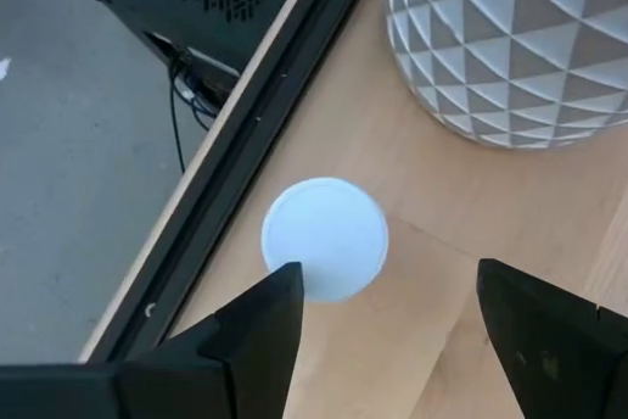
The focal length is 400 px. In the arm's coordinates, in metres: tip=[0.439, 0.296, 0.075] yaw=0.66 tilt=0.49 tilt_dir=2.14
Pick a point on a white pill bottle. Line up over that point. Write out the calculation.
White pill bottle: at (325, 239)
Spot straight below the gripper: (385, 272)
Gap right in the picture ≈ -0.018 m
Gap up in the picture ≈ 0.010 m
Picture right, in the arm's axes = (cos(yaw), sin(yaw)) = (cos(0.66), sin(0.66)) = (0.790, 0.613)
Picture up, in the arm's axes = (-sin(yaw), cos(yaw)) = (-0.613, 0.790)
Move = gap right × picture right + gap up × picture up = -0.018 × (0.790, 0.613) + 0.010 × (-0.613, 0.790) = (-0.020, -0.003) m
New position = tip + move = (0.439, 0.296) + (-0.020, -0.003) = (0.419, 0.293) m
Length of the move = √((-0.020)² + (-0.003)²) = 0.02022 m
Lined up before the move (within 0.02 m)? 0.02022 ≥ 0.02, so no
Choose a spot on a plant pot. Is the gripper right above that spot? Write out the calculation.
Plant pot: at (567, 54)
Spot straight below the gripper: (385, 272)
Gap right in the picture ≈ 0.045 m
Gap up in the picture ≈ 0.056 m
Picture right, in the arm's axes = (cos(yaw), sin(yaw)) = (cos(0.66), sin(0.66)) = (0.790, 0.613)
Picture up, in the arm's axes = (-sin(yaw), cos(yaw)) = (-0.613, 0.790)
Move = gap right × picture right + gap up × picture up = 0.045 × (0.790, 0.613) + 0.056 × (-0.613, 0.790) = (0.001, 0.072) m
New position = tip + move = (0.439, 0.296) + (0.001, 0.072) = (0.440, 0.368) m
Length of the move = √(0.001² + 0.072²) = 0.072 m
Lined up (within 0.02 m)? 0.072 ≥ 0.02, so no
